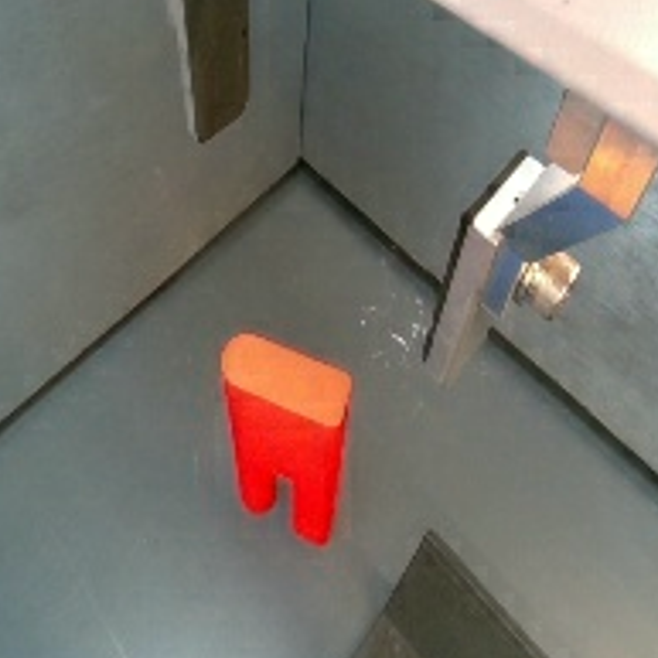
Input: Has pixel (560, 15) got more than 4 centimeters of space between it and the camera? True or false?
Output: True.
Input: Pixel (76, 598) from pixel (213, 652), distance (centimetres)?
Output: I'd say 7.4 centimeters.
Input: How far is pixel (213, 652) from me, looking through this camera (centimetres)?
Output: 25.8 centimeters from the camera.
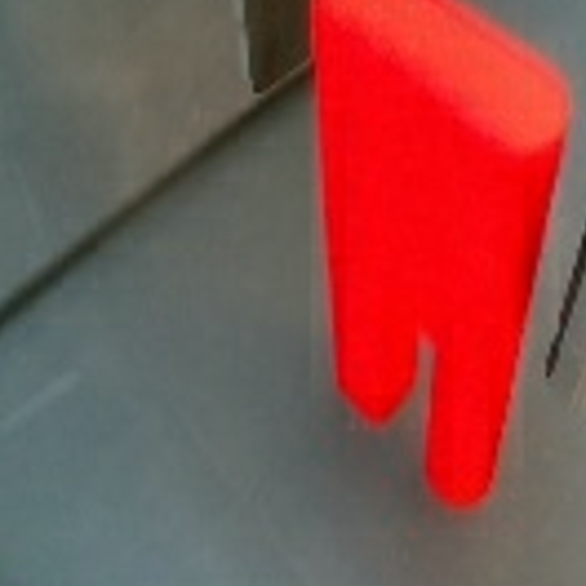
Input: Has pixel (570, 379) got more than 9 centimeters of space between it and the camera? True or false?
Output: True.
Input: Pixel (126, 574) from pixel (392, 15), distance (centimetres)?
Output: I'd say 13.1 centimeters.
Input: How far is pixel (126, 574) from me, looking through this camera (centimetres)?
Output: 19.2 centimeters from the camera.
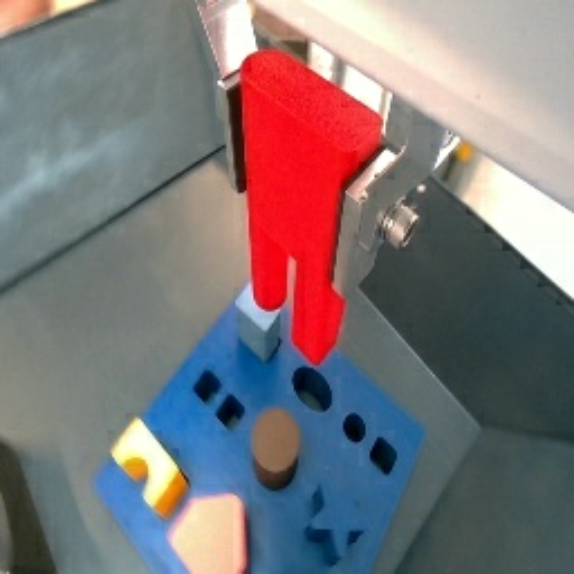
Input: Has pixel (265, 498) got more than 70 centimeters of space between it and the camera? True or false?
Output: False.
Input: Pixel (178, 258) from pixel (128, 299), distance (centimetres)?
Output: I'd say 7.7 centimeters.
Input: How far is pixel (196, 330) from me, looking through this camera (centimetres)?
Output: 44.5 centimeters from the camera.
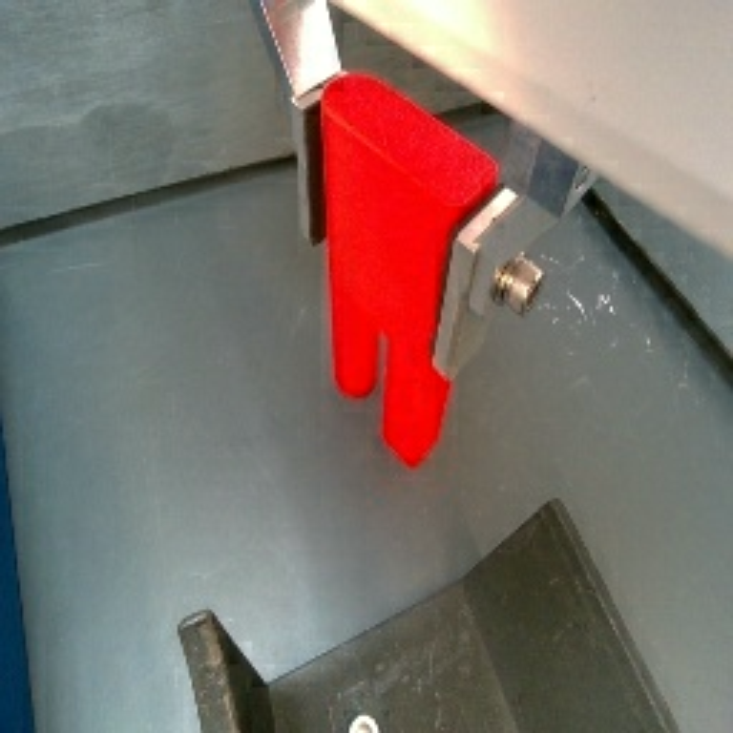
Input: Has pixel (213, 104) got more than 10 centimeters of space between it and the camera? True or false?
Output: True.
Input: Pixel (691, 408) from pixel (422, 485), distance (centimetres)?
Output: I'd say 12.7 centimeters.
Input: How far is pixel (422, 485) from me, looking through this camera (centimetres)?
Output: 18.2 centimeters from the camera.
